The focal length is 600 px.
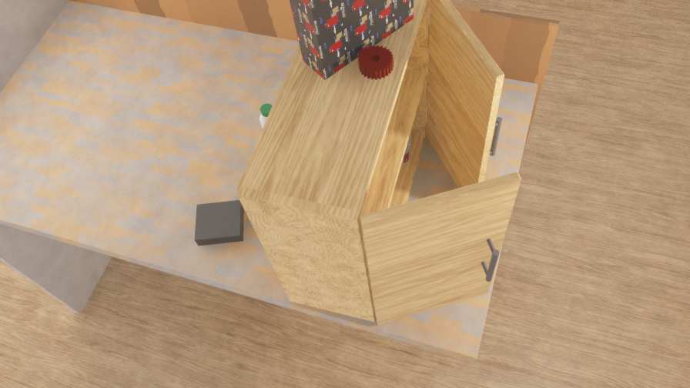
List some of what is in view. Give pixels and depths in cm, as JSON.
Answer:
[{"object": "gear", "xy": [376, 62], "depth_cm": 97.5}, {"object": "box", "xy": [219, 222], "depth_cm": 136.5}]

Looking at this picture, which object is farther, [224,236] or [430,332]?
[224,236]

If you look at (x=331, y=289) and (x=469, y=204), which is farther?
(x=331, y=289)

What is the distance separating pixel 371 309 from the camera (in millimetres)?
1183

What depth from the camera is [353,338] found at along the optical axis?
2.108 meters

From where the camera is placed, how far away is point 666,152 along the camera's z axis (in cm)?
235.9

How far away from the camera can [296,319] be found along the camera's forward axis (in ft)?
7.093

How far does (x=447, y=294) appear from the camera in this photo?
3.914ft

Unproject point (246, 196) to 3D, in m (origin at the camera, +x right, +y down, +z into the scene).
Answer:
(-0.147, 0.004, 0.896)

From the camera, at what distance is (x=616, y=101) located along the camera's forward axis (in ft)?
8.219

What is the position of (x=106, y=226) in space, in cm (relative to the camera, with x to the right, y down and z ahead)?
(-56.3, 7.7, 142.6)

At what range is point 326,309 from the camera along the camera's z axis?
4.140ft

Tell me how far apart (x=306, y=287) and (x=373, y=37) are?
0.493m

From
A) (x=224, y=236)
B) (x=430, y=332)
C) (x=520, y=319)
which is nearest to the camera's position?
(x=430, y=332)

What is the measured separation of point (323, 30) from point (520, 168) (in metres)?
1.655

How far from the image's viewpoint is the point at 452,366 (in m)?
2.026

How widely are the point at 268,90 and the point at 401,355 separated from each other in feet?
3.374

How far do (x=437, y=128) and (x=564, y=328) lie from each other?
41.94 inches
